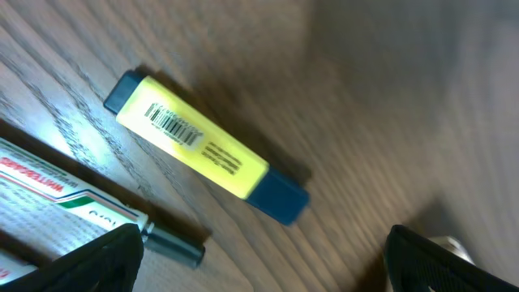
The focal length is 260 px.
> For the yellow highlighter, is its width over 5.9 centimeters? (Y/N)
N
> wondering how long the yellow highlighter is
Best guess, 11.4 centimeters.
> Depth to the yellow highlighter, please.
Approximately 12.0 centimeters.
